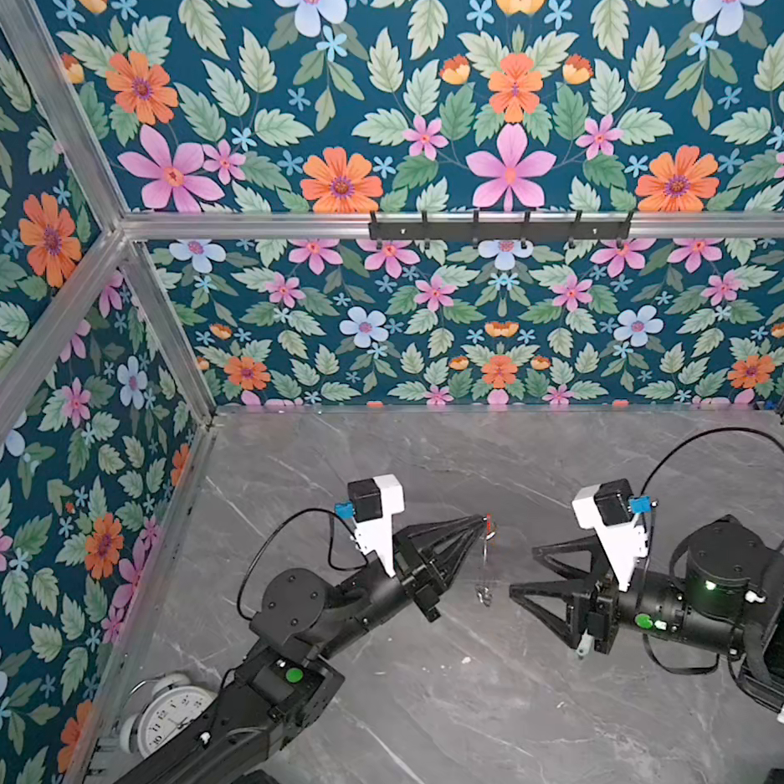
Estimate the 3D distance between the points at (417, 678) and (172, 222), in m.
0.790
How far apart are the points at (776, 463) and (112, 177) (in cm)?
121.1
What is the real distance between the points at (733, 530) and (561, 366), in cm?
74.9
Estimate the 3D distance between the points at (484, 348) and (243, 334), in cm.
44.6
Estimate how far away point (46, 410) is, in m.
0.825
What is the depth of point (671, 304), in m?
1.088
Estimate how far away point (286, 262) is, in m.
1.011
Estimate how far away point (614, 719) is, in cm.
85.8
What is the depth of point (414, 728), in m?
0.853
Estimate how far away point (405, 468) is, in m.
1.142
